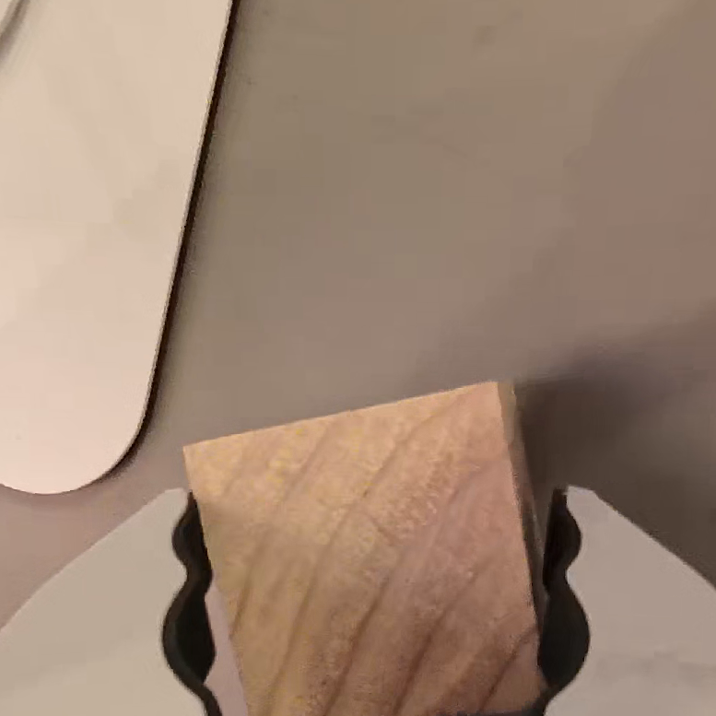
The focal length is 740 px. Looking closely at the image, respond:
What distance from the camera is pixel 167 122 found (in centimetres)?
17.2

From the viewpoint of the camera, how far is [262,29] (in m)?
0.17

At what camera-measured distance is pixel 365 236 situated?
16.5 centimetres

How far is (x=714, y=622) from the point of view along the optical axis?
0.09 metres

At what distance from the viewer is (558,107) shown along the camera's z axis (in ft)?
0.52

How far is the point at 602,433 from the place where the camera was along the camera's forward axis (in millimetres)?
151

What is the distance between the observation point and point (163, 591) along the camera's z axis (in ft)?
0.31

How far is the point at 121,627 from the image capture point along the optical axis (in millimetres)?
88

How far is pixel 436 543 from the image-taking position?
4.28 inches
